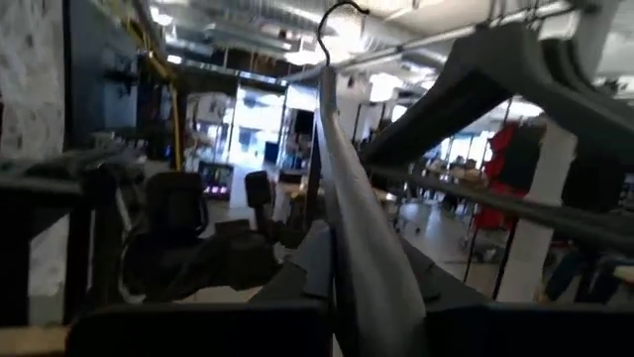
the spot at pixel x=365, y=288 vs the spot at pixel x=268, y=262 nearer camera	spot at pixel x=365, y=288
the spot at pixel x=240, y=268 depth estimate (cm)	34
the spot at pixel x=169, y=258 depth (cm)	33
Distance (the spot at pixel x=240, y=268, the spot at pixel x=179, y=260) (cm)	6
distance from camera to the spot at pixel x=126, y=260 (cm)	32
